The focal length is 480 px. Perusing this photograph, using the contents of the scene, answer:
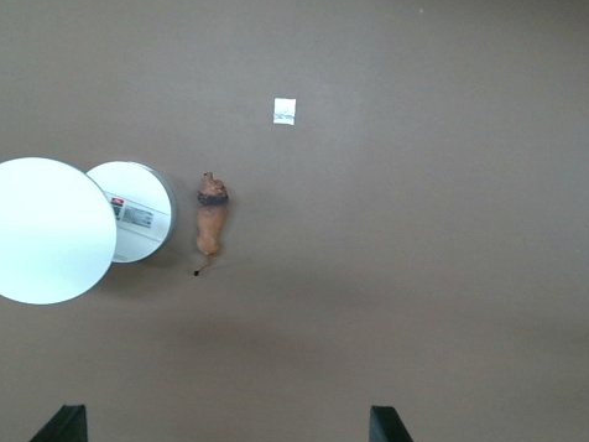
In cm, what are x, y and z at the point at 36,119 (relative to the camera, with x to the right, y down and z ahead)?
(-30.7, -12.1, 55.2)

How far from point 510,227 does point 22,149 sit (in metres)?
0.601

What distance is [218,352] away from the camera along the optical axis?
0.599 metres

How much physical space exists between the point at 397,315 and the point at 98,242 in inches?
15.22

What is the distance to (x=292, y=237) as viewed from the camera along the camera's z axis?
23.23 inches

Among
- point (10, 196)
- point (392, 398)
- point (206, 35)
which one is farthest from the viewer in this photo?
point (392, 398)

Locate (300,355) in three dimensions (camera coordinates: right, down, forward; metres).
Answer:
(0.007, 0.172, 0.607)

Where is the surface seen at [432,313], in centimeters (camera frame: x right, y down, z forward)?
(17.3, 11.7, 61.4)

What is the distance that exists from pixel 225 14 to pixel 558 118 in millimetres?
413

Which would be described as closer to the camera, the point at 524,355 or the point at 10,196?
the point at 10,196

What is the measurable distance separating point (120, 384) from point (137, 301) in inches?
4.45

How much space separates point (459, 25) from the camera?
1.890 ft

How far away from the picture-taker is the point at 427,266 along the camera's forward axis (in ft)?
1.989

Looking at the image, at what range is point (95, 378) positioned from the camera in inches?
23.27

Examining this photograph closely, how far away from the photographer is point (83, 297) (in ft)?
1.900

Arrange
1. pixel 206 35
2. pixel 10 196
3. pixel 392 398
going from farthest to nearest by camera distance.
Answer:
pixel 392 398 → pixel 206 35 → pixel 10 196

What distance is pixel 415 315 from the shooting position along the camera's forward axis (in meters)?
0.612

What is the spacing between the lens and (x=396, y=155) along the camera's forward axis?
0.588m

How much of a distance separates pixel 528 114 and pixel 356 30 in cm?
22.9

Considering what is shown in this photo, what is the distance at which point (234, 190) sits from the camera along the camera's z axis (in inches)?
22.79

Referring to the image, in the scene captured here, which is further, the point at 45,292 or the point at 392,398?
the point at 392,398

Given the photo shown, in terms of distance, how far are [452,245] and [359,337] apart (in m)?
0.162

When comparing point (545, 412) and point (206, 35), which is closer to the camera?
point (206, 35)
